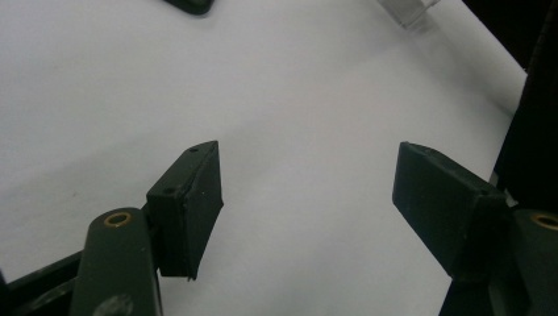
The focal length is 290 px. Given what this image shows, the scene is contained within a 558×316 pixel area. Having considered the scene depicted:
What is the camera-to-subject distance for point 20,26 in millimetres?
141

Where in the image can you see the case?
(191,4)

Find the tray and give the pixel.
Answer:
(407,11)

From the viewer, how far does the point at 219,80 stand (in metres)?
0.183

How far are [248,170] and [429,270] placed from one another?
0.480ft

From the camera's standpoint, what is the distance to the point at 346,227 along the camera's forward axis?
18.2 centimetres

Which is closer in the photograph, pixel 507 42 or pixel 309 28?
pixel 309 28

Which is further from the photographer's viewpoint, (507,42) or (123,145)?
(507,42)

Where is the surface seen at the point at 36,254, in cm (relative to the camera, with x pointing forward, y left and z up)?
(11.1, 9.5, -3.8)

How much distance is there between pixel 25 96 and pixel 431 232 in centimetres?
17.5

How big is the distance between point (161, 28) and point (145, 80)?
43 mm

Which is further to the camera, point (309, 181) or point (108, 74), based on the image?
point (309, 181)

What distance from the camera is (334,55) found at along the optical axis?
0.249 metres

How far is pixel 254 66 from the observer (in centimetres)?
20.1

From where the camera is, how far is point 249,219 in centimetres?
15.5

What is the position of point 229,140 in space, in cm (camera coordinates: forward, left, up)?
(16.9, 2.9, 1.1)

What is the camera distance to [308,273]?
0.158m

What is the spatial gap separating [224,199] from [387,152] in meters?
0.142

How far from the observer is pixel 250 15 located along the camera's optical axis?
0.221 metres
